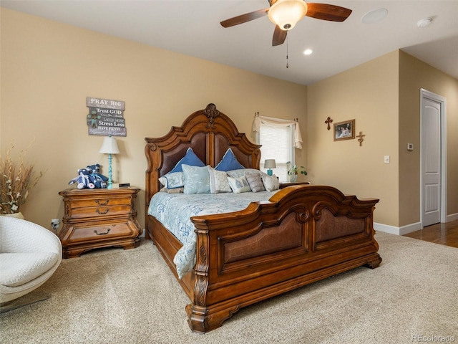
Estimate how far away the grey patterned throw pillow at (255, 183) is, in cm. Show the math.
Edge pixels: (251, 172), (257, 192)
Actual size ≈ 29.9 cm
Size in the image = √((257 − 251)² + (192 − 172)²) = 21 px
Focal length ≈ 220 px
Distance = focal length × actual size ÷ size in the image = 220 × 29.9 ÷ 21 = 313.2 cm
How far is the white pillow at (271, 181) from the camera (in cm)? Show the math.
Edge pixels: (263, 182), (279, 182)
Actual size ≈ 25.0 cm
Size in the image = 279 − 263 = 16 px
Distance = focal length × actual size ÷ size in the image = 220 × 25.0 ÷ 16 = 343.8 cm
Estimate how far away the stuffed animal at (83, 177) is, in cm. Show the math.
Edge pixels: (68, 183), (94, 183)
Actual size ≈ 33.2 cm
Size in the image = 94 − 68 = 26 px
Distance = focal length × actual size ÷ size in the image = 220 × 33.2 ÷ 26 = 280.9 cm
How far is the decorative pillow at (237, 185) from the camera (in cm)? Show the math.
Edge pixels: (227, 177), (250, 191)
Actual size ≈ 38.6 cm
Size in the image = √((250 − 227)² + (191 − 177)²) = 27 px
Distance = focal length × actual size ÷ size in the image = 220 × 38.6 ÷ 27 = 314.5 cm
